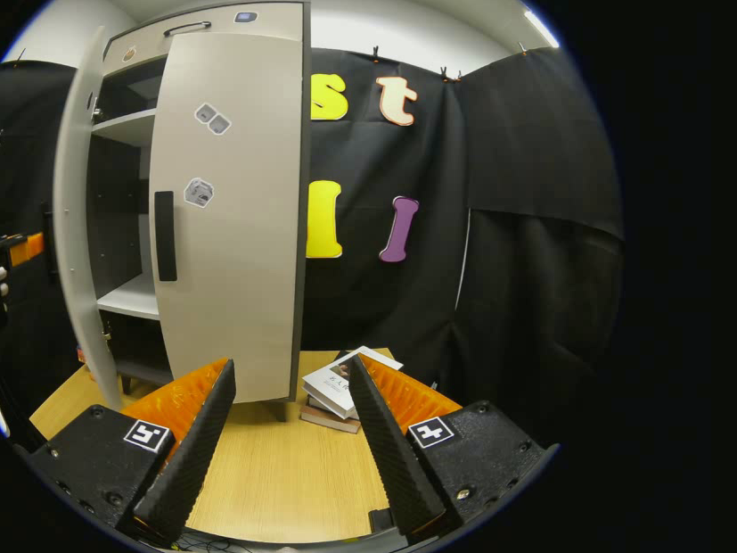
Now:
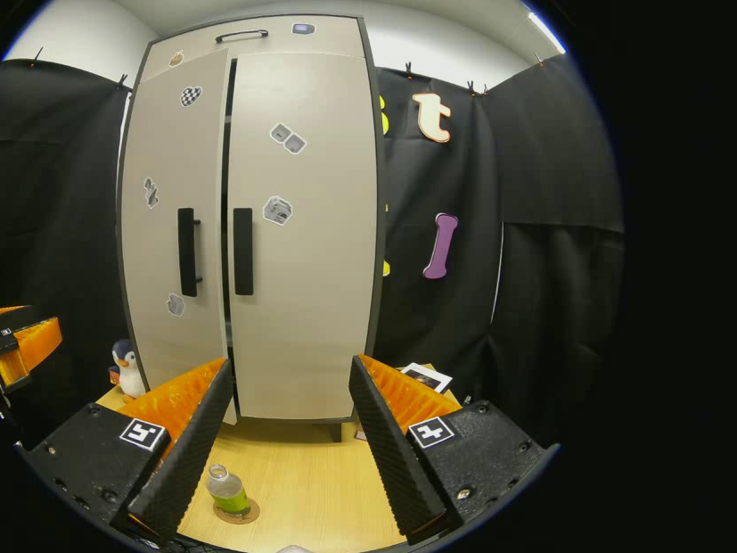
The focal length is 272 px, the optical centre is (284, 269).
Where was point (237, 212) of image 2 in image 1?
[158, 196]
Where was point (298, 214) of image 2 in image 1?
[220, 196]
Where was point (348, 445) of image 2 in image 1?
[293, 425]
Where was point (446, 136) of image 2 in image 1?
[409, 119]
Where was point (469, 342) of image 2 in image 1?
[431, 329]
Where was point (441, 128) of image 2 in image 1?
[405, 112]
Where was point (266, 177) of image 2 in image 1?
[189, 159]
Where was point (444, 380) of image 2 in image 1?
[395, 366]
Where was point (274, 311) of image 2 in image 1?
[200, 295]
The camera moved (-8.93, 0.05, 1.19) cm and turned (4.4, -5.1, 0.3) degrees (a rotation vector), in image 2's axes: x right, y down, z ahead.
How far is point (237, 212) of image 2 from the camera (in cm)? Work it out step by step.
Same point in image 1: (158, 196)
Lens distortion: too large to triangulate
Depth ~ 40.9 cm
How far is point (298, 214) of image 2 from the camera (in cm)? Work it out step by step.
Same point in image 1: (220, 196)
Lens distortion: too large to triangulate
Depth ~ 42.1 cm
